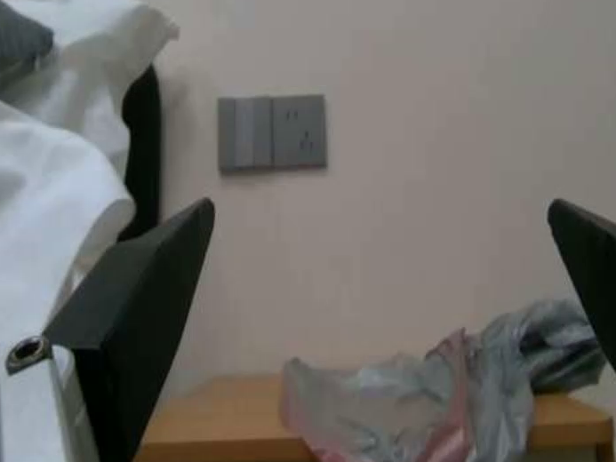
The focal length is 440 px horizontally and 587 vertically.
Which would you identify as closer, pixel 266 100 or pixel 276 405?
pixel 276 405

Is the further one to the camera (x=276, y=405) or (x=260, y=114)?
(x=260, y=114)

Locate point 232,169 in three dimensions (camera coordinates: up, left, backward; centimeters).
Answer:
(7.6, 12.0, -71.7)

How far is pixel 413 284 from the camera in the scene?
2.261ft

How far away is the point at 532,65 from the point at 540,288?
28.3 centimetres

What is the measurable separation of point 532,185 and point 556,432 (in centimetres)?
46.8

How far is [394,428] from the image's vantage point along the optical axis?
314mm

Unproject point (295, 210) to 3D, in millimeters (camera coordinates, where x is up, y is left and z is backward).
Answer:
(26, 18, -709)

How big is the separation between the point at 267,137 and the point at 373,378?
1.274 ft

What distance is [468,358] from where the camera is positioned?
365 mm

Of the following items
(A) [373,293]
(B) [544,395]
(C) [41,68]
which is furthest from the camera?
(A) [373,293]

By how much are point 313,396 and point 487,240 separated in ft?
1.40

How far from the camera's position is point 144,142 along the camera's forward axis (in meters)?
0.69

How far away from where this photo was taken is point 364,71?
72.2 centimetres

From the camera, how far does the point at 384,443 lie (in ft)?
0.96

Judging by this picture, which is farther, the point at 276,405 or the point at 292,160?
the point at 292,160

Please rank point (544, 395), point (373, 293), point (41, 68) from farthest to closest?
point (373, 293) > point (41, 68) > point (544, 395)

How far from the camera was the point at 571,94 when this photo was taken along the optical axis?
2.286 ft

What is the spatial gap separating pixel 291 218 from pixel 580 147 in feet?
1.61

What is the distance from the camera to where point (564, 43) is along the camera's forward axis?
70.4 centimetres

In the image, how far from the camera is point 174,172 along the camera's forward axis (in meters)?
0.72

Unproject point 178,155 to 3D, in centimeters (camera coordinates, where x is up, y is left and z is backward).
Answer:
(9.3, 20.9, -72.5)

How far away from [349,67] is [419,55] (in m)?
0.12
